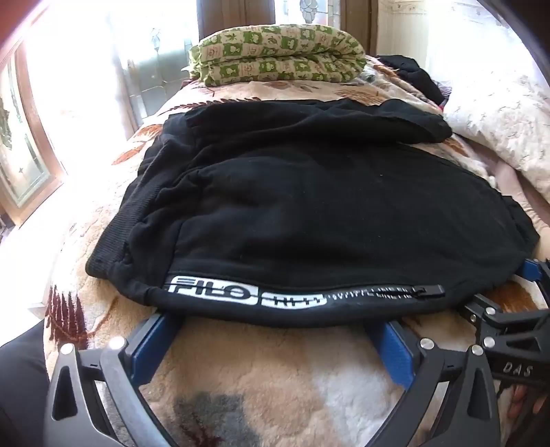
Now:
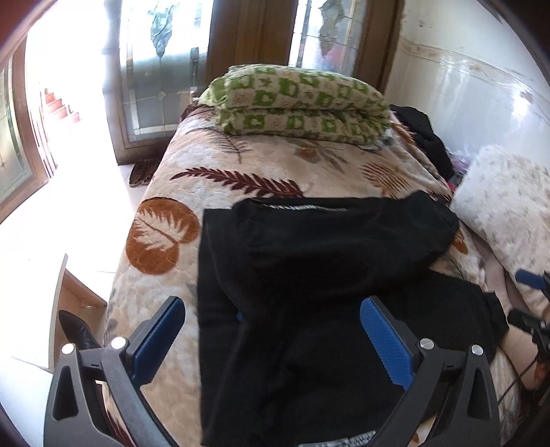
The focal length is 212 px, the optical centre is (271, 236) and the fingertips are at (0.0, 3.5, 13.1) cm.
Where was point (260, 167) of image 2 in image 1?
[229, 95]
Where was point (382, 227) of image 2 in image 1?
[343, 110]
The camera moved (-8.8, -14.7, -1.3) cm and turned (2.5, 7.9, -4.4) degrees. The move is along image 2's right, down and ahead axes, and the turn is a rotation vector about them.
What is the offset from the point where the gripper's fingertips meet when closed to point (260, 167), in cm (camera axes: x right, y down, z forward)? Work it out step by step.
Same point in image 1: (229, 95)
Lens distortion: too large to triangulate
Depth ≈ 34.7 cm
Right of the camera ≈ -1.9 cm
Down from the camera ≈ -11.6 cm
Offset = (right, down, depth) − fingertips = (-1.9, -11.6, 34.7) − (0.0, 3.5, 13.1) = (-1.9, -15.1, 21.6) cm
Would closing now pinch that exact spot? no
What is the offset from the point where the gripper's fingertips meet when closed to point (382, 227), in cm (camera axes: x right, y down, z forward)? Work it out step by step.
Same point in image 1: (343, 110)
Lens distortion: too large to triangulate
Depth ≈ 27.7 cm
Right of the camera ≈ 16.0 cm
Down from the camera ≈ -1.2 cm
Offset = (right, down, depth) − fingertips = (16.0, -1.2, 27.7) − (0.0, 3.5, 13.1) = (16.0, -4.7, 14.6) cm
Would closing now pinch that exact spot? no
